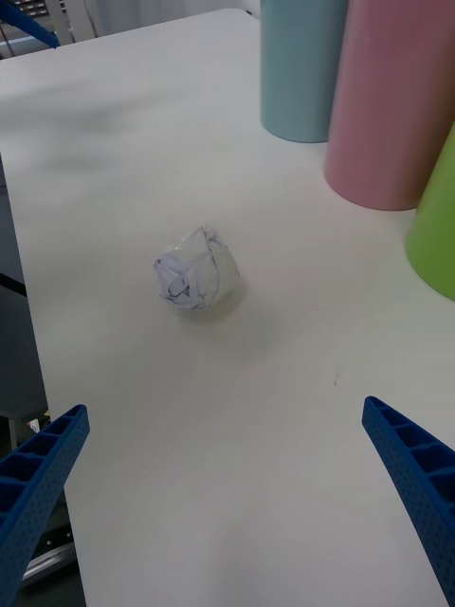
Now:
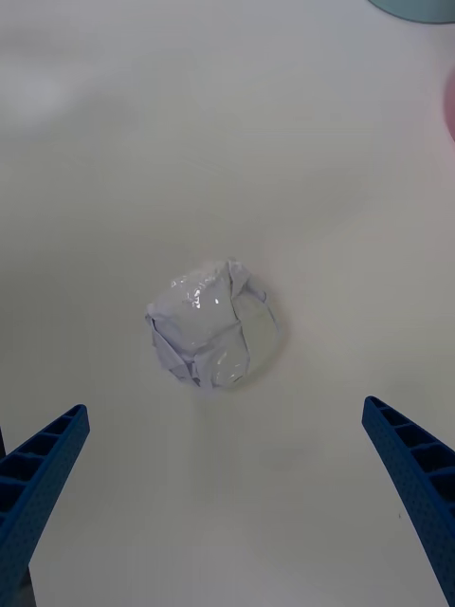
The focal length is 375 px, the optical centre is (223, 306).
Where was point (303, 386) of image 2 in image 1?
[259, 316]
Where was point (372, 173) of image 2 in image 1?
[287, 206]
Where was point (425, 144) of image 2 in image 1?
[316, 191]
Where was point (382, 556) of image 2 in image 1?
[328, 410]
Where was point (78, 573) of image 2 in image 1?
[99, 456]
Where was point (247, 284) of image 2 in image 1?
[215, 237]
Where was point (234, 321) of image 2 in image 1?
[208, 251]
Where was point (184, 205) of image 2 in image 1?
[172, 230]
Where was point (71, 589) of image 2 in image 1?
[93, 468]
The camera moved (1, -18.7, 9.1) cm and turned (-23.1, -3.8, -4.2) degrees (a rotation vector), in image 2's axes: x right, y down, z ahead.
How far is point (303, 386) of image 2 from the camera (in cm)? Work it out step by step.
Same point in image 1: (259, 316)
Lens distortion: small
Without the rotation = (259, 316) rotated by (23.1, 3.8, 4.2) degrees = (293, 161)
Parallax in y = 161 - 386 = -225 px
Pixels from centre = 161 - 306 = -145 px
Depth = (focal length * move down - pixels from centre * move ahead) / parallax = (375 * (-18.7) - (-145) * 9.1) / (-225) = (-7012.5 - (-1319.5)) / (-225) = -5693 / (-225) = 25.3 cm
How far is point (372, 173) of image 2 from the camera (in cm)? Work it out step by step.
Same point in image 1: (287, 206)
Lens distortion: small
Without the rotation = (287, 206) rotated by (23.1, 3.8, 4.2) degrees = (346, 17)
Parallax in y = 17 - 173 = -156 px
Pixels from centre = 17 - 306 = -289 px
Depth = (focal length * move down - pixels from centre * move ahead) / parallax = (375 * (-18.7) - (-289) * 9.1) / (-156) = (-7012.5 - (-2629.9)) / (-156) = -4382.6 / (-156) = 28.1 cm
